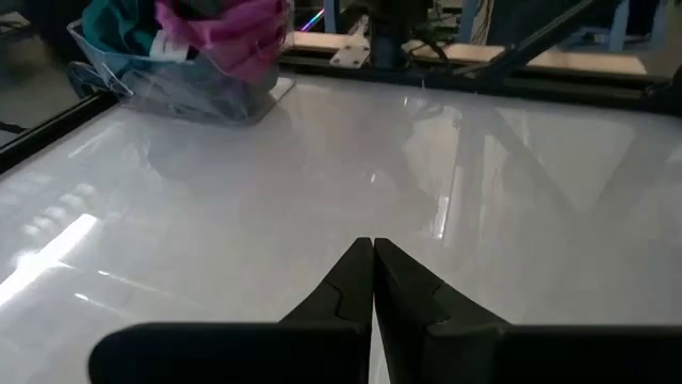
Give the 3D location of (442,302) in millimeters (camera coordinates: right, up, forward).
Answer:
(19, -20, 66)

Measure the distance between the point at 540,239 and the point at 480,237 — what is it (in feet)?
0.167

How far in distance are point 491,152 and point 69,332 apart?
1.360ft

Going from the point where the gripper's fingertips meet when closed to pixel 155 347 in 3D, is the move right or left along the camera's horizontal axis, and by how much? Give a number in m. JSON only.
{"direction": "left", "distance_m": 0.029}

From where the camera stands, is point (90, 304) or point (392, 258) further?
point (90, 304)

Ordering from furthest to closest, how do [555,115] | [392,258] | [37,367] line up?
1. [555,115]
2. [37,367]
3. [392,258]

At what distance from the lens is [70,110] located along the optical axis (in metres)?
0.466

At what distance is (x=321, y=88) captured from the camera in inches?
20.25

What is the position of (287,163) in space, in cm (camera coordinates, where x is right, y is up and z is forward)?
(-6.2, 3.5, 38.3)

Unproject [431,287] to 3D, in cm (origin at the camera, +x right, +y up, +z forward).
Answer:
(1.8, -1.9, 7.2)

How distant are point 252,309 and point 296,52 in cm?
45.0

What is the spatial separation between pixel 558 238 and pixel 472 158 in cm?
12.2

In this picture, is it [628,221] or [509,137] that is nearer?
[628,221]

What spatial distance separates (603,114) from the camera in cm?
42.8

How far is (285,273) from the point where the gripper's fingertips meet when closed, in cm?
18.2

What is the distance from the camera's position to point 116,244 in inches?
12.08

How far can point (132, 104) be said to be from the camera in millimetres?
488

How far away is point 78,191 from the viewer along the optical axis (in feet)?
1.200

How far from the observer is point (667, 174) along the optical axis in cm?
34.3

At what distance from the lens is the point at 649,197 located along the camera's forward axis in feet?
1.052

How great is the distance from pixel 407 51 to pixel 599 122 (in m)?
0.262

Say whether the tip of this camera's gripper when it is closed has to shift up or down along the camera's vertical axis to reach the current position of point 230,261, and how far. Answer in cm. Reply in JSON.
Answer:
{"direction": "down", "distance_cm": 3.7}

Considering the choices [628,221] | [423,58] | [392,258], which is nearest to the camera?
[392,258]

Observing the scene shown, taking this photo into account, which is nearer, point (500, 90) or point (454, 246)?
point (454, 246)

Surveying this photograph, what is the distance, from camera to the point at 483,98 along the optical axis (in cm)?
47.1

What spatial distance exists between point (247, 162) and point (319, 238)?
0.143 metres

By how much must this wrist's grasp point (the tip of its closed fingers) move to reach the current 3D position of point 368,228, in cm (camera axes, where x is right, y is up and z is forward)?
(1.2, -1.1, 19.8)
